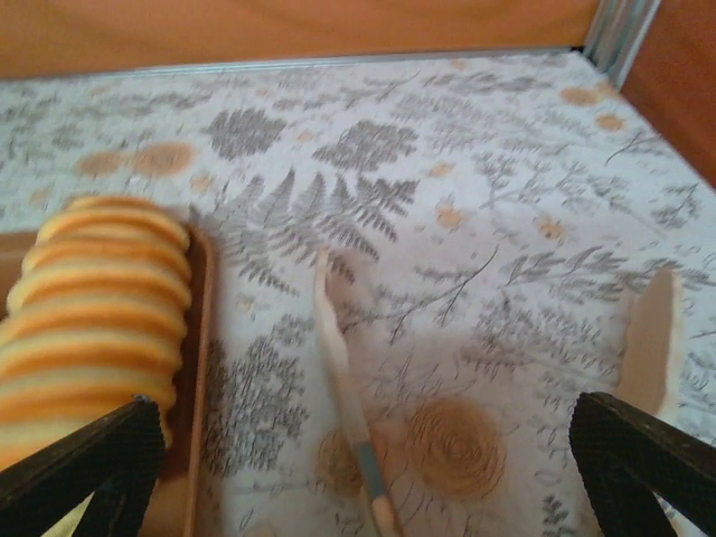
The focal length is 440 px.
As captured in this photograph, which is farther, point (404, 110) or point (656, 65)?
point (656, 65)

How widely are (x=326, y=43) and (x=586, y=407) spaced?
16.12 inches

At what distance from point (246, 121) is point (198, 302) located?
6.67 inches

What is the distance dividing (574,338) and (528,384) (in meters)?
0.036

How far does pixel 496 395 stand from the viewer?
7.27 inches

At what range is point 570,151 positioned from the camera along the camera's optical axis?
0.969 feet

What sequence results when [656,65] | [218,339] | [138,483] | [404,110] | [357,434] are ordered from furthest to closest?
[656,65]
[404,110]
[218,339]
[357,434]
[138,483]

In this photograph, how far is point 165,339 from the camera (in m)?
0.170

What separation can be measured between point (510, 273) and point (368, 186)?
10.1cm

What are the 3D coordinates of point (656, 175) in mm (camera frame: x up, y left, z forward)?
(63, -192, 280)

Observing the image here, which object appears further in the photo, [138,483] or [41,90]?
[41,90]

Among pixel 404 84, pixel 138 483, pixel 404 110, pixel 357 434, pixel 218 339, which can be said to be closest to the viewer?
pixel 138 483

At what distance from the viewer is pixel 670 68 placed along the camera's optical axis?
36.5 cm

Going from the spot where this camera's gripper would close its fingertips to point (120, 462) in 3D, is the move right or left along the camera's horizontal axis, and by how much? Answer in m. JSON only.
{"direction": "left", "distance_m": 0.046}

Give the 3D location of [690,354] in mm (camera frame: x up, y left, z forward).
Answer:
(-37, -152, 197)

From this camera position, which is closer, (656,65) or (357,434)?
(357,434)

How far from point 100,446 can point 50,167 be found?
0.280m

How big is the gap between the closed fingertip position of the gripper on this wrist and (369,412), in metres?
0.088

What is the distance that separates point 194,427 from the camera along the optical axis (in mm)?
159

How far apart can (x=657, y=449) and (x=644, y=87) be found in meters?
0.437

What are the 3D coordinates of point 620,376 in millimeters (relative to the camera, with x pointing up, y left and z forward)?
(-46, -115, 190)

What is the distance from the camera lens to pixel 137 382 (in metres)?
0.149

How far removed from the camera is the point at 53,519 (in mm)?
64

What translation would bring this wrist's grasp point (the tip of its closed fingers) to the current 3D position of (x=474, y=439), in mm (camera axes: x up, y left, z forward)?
(-34, -44, 77)

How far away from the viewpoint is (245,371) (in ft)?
0.626

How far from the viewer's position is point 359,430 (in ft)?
0.497

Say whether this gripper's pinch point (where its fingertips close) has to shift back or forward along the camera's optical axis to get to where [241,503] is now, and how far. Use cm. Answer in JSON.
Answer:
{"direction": "forward", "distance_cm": 6.1}
